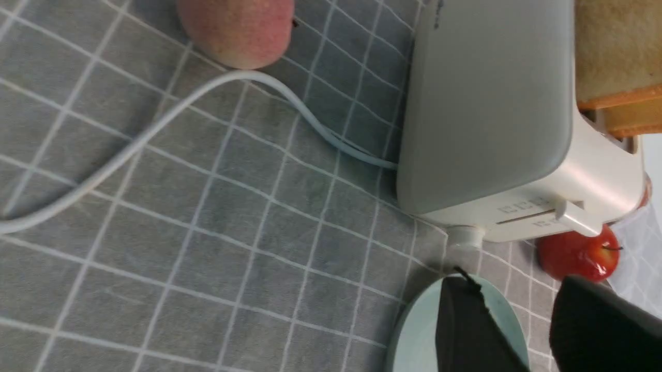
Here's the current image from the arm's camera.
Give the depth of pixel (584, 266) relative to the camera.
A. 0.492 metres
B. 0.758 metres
A. 0.492 metres
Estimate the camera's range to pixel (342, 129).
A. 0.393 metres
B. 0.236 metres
A. 0.393 metres
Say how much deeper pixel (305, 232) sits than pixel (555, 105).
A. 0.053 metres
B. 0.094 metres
A. 0.053 metres
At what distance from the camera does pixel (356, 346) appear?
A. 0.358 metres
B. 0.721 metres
A. 0.358 metres
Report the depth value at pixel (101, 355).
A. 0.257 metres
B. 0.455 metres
A. 0.257 metres
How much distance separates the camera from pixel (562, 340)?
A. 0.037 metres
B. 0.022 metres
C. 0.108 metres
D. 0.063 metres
C. 0.108 metres
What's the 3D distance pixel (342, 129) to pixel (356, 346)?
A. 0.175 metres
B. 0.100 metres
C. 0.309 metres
A. 0.175 metres
